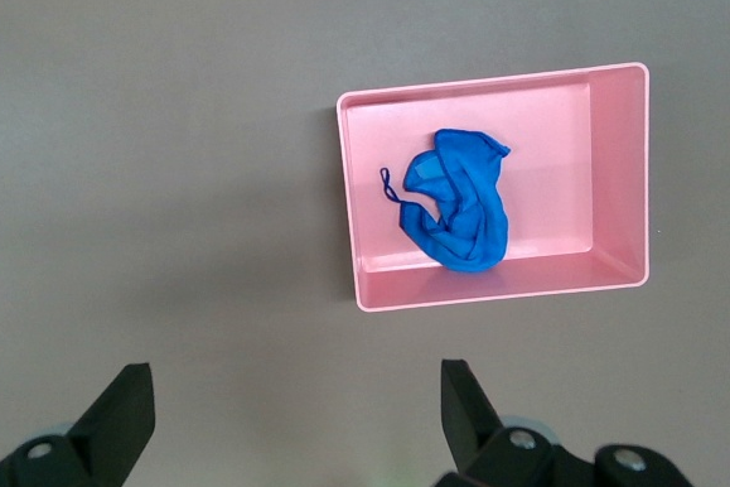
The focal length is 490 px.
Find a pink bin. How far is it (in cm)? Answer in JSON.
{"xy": [618, 164], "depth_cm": 55.8}
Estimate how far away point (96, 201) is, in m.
0.637
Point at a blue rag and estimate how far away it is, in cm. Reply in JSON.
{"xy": [467, 211], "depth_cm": 59.4}
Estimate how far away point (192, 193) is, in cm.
63.2
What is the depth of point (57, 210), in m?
0.641
